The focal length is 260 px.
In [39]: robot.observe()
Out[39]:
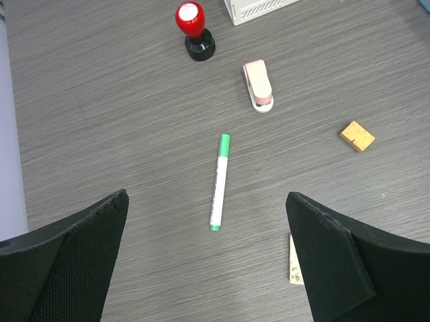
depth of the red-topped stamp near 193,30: 32.0 cm
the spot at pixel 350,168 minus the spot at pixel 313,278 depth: 20.2 cm
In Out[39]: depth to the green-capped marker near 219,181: 33.2 cm
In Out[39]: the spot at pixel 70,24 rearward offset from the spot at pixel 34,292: 36.4 cm
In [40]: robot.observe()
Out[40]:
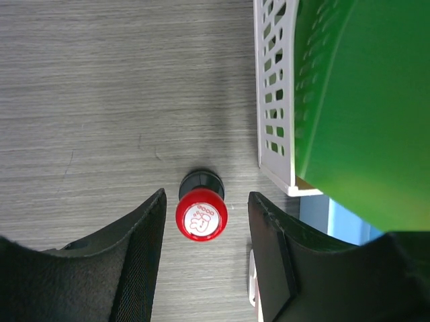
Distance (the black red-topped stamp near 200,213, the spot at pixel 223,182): 7.7 cm
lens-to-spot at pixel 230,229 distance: 25.5 cm
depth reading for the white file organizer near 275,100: 18.0 cm
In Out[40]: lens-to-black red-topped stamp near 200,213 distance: 17.3 cm
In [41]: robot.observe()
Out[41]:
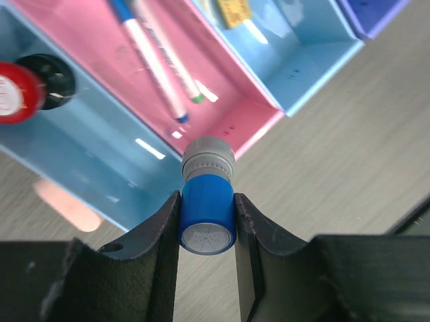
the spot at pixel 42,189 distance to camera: 21.9 cm
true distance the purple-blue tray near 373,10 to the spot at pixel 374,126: 14.6 cm
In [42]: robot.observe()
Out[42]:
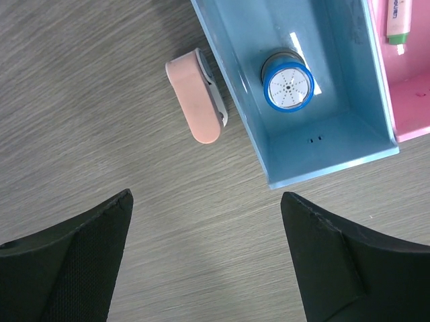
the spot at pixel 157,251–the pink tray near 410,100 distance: 27.5 cm
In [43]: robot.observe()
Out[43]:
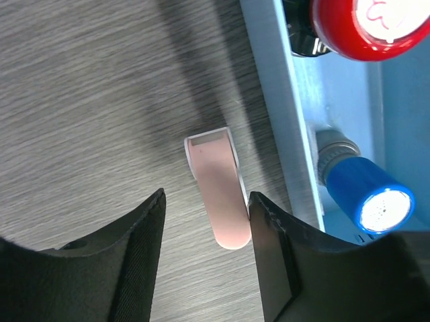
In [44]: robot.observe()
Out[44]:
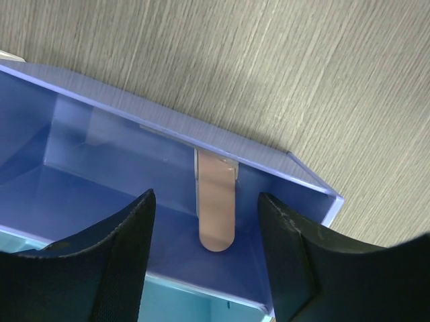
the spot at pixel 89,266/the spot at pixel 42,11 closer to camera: The spot at pixel 89,266
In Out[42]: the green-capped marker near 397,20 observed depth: 17.1 cm
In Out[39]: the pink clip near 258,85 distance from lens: 31.5 cm
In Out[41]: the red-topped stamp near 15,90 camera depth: 14.8 cm
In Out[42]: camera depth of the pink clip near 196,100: 18.4 cm
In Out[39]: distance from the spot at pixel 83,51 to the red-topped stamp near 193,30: 21.1 cm
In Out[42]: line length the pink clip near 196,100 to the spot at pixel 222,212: 12.9 cm
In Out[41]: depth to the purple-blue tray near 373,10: 19.7 cm
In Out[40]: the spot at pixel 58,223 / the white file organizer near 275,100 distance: 22.4 cm
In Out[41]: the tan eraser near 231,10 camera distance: 21.4 cm
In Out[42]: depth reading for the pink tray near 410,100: 17.0 cm
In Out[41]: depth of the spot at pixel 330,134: 29.6 cm
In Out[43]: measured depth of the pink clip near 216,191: 14.1 cm
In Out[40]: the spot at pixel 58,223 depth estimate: 24.7 cm
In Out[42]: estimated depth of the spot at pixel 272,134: 22.3 cm
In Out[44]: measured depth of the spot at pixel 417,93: 17.8 cm
